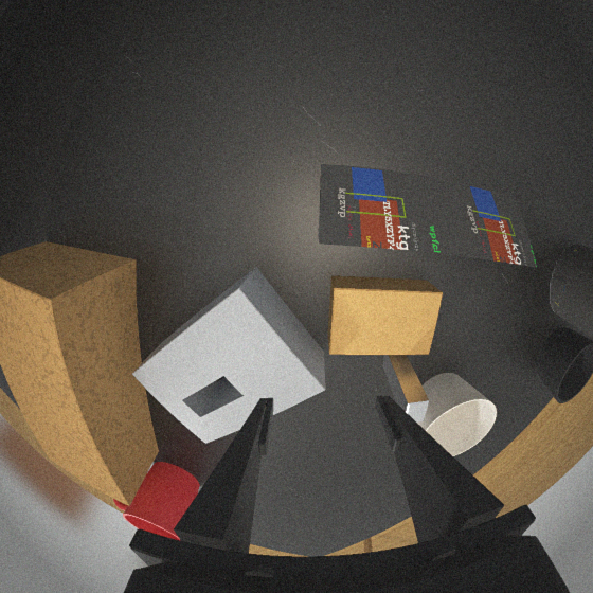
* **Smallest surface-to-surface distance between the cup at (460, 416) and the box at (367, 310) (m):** 0.043
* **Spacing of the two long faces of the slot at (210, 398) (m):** 0.020
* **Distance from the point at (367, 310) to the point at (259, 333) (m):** 0.066
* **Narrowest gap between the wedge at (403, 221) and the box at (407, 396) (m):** 0.081
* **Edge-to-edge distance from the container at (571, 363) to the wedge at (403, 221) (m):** 0.116
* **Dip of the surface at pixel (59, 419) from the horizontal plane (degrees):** 0
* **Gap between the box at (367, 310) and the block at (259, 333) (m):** 0.011
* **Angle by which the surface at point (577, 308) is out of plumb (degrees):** 0
